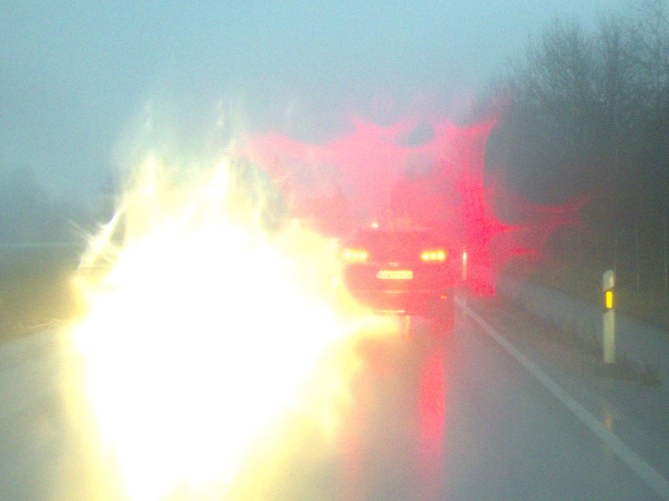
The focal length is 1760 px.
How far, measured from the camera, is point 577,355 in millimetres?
20064

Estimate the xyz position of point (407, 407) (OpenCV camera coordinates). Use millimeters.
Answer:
(1017, 2157, 24390)

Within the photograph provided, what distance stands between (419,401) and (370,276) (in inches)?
73.2

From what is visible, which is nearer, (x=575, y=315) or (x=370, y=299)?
(x=575, y=315)

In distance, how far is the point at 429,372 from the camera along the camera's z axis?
24498mm

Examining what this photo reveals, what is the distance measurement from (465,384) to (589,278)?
4.76 metres

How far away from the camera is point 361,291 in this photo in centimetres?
2459

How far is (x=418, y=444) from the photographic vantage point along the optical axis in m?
24.4

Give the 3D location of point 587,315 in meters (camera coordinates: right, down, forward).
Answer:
(2.89, 0.74, 20.08)

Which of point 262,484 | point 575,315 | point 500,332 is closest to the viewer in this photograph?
point 262,484

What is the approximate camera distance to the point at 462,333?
80.6ft

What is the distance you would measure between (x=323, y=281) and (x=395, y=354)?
142cm

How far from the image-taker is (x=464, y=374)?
24.3m

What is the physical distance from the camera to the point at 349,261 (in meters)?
24.5

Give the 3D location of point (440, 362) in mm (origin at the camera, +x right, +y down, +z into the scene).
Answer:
(1476, 1543, 24428)

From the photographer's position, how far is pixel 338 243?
2440 centimetres

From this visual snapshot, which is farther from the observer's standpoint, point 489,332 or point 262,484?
point 489,332

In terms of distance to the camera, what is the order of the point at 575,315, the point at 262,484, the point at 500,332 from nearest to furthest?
the point at 262,484
the point at 575,315
the point at 500,332

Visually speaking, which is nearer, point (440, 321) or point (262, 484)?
point (262, 484)

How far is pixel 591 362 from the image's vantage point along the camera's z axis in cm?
2011

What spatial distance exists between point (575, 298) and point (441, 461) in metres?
5.01

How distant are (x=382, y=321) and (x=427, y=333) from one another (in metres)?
0.66

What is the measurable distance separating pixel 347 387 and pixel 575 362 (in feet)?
16.8
